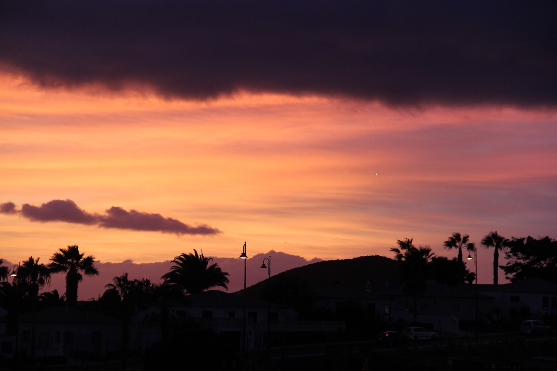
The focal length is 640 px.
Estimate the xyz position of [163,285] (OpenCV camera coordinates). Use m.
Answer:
(-11.21, 9.79, 62.69)

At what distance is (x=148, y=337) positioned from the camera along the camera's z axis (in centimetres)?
6184

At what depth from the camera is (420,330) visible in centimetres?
6594

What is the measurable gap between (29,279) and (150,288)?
16896 millimetres

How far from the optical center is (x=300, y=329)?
67375mm

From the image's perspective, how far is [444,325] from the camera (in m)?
77.2

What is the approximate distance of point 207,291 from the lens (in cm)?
7369

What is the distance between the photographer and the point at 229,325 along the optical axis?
63594 mm

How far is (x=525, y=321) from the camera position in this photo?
73562mm

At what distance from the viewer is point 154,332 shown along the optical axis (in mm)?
63344

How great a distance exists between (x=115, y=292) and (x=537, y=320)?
168 ft

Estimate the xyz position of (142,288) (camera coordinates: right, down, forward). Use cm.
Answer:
(-1322, 1006, 6250)

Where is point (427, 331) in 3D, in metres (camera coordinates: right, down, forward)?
(15.42, 15.17, 66.50)

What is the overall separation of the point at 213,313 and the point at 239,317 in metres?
2.96

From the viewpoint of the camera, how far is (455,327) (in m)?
75.8
